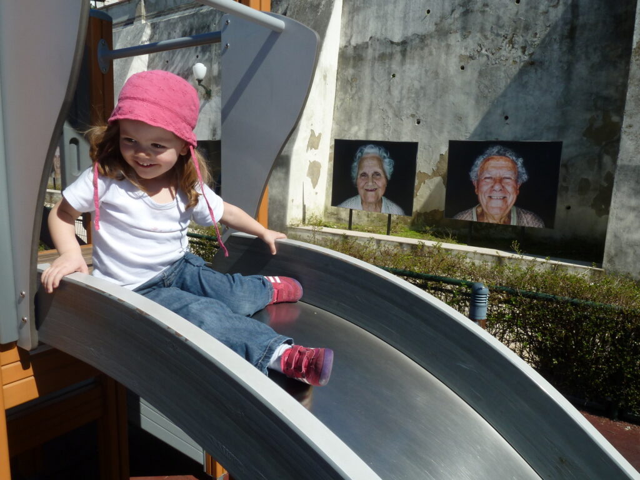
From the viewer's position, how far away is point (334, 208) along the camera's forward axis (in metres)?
9.05

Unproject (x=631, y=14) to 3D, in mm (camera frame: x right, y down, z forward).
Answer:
(4177, -3029, 6477)

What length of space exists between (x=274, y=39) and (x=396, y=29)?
692cm

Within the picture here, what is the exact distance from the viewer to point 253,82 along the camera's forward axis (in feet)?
6.79

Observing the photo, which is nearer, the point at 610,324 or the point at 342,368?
the point at 342,368

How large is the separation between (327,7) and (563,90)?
165 inches

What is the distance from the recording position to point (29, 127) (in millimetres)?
1136

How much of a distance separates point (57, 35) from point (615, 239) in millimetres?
6572

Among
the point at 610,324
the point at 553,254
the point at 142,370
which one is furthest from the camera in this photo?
the point at 553,254

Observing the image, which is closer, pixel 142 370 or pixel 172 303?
pixel 142 370

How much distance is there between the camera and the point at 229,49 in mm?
2152

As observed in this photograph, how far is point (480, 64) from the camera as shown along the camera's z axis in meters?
7.50

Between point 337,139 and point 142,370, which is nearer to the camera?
point 142,370

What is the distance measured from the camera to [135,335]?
3.60 ft

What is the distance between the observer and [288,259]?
197cm

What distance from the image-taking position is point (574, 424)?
4.47 ft

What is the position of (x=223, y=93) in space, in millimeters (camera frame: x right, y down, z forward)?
(-436, -661, 2180)

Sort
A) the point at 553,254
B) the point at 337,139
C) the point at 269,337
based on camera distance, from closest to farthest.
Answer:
the point at 269,337 → the point at 553,254 → the point at 337,139

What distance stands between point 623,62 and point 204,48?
7.29 meters

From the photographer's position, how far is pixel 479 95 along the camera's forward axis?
7.52m

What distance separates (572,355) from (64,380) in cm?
323

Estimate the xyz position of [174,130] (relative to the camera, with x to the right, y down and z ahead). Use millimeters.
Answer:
(-419, -316, 1393)

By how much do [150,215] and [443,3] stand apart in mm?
7660
